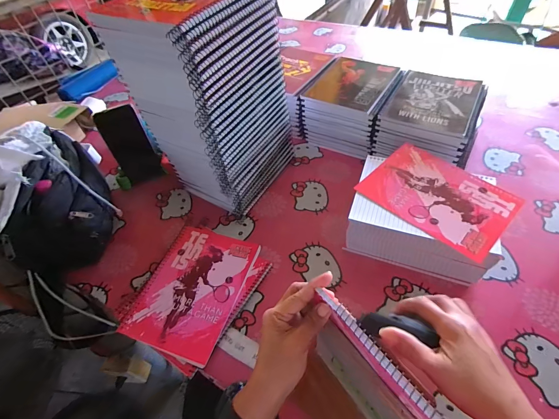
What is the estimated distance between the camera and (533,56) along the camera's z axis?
37.67 inches

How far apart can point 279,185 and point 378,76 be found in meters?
0.322

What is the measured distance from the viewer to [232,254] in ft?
1.658

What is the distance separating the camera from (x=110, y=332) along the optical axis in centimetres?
70.1

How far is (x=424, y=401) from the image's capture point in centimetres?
24.1

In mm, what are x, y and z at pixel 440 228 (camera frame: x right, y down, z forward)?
(225, 26, 419)

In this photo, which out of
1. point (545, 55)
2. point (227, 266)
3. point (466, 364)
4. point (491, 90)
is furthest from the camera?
point (545, 55)

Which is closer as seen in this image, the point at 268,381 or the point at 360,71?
the point at 268,381

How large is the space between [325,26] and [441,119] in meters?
0.843

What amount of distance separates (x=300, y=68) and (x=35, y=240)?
0.616 meters

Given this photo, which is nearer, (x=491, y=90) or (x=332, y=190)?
(x=332, y=190)

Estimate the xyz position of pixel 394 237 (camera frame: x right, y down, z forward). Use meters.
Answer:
(0.169, 0.042, 0.440)

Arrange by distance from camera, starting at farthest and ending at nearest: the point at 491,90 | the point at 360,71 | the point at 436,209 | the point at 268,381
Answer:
the point at 491,90 > the point at 360,71 > the point at 436,209 > the point at 268,381

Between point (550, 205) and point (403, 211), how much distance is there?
1.050 ft

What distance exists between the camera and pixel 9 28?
106.4 centimetres

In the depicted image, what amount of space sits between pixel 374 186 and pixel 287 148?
0.230 meters

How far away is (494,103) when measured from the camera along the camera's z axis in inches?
29.73

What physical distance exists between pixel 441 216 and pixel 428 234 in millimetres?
41

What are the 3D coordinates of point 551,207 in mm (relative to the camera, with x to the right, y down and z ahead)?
(487, -4, 536)

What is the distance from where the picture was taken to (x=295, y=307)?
316mm

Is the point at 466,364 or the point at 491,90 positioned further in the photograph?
the point at 491,90

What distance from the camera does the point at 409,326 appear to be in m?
0.335

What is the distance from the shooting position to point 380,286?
0.469 meters
